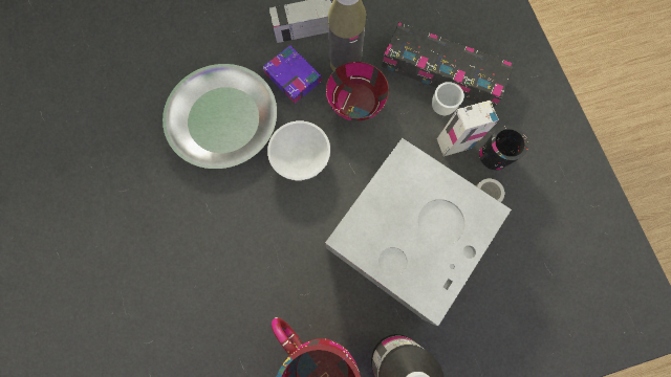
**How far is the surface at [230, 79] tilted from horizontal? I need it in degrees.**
29 degrees.

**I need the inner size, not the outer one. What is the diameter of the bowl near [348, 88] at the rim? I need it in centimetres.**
8.4 cm.

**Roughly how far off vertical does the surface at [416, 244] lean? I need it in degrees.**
90 degrees.

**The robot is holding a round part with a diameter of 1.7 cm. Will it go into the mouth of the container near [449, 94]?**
Yes.

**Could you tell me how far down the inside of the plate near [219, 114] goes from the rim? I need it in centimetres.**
1.7 cm.

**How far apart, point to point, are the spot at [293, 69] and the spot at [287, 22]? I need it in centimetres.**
6.7 cm.

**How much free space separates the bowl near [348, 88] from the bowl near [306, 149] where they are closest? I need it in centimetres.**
3.2 cm.

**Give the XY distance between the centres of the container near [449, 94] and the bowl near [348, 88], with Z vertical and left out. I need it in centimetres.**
12.8 cm.

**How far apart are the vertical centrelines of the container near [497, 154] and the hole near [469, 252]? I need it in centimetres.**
15.7 cm.

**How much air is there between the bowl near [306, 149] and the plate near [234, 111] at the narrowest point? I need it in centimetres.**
0.9 cm.

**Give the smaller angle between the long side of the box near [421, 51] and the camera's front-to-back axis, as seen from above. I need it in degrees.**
65 degrees.

